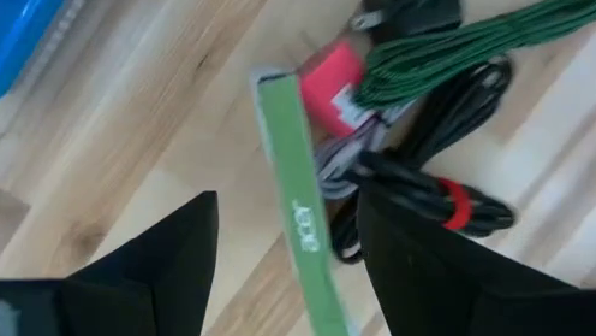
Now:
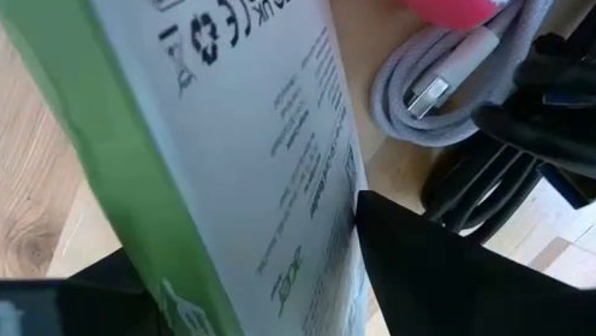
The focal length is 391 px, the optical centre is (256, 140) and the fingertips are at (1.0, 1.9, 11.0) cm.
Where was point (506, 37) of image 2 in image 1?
[365, 145]
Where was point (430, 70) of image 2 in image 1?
[332, 158]
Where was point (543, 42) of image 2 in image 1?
[386, 149]
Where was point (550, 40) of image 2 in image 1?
[389, 149]
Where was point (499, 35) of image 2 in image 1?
[361, 144]
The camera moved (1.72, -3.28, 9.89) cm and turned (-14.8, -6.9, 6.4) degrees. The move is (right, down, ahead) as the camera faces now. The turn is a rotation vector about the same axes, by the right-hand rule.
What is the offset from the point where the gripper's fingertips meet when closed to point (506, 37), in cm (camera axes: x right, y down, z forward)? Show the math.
In image 1: (365, 145)
Lens distortion: small
Without the rotation = (365, 145) rotated by (14.8, 6.9, -6.4) degrees = (417, 24)
Shift in x = 417 − 506 = -89 px
Pixels from centre = 417 − 256 = 161 px
Depth = (focal length × move right − pixels from centre × move ahead) / shift = (391 × 1.72 − 161 × 9.89) / (-89) = (672.52 − 1592.29) / (-89) = -919.77 / (-89) = 10.3 cm
Right of the camera = (x − centre x) × depth / focal length = (506 − 256) × 10.3 / 391 = 6.6 cm
Down from the camera = (y − centre y) × depth / focal length = (37 − 140) × 10.3 / 391 = -2.7 cm
Offset = (right, down, depth) − fingertips = (6.6, -2.7, 10.3) − (1.0, 1.9, 11.0) = (5.6, -4.6, -0.7) cm
Between the fingers? no
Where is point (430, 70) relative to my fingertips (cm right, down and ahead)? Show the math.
In image 1: (332, 158)
Lens distortion: small
Without the rotation = (332, 158) rotated by (14.8, 6.9, -6.4) degrees = (381, 43)
Shift in x = 381 − 430 = -49 px
Pixels from centre = 381 − 256 = 125 px
Depth = (focal length × move right − pixels from centre × move ahead) / shift = (391 × 1.72 − 125 × 9.89) / (-49) = (672.52 − 1236.25) / (-49) = -563.73 / (-49) = 11.5 cm
Right of the camera = (x − centre x) × depth / focal length = (430 − 256) × 11.5 / 391 = 5.1 cm
Down from the camera = (y − centre y) × depth / focal length = (70 − 140) × 11.5 / 391 = -2.1 cm
Offset = (right, down, depth) − fingertips = (5.1, -2.1, 11.5) − (1.0, 1.9, 11.0) = (4.1, -4.0, 0.5) cm
Between the fingers? no
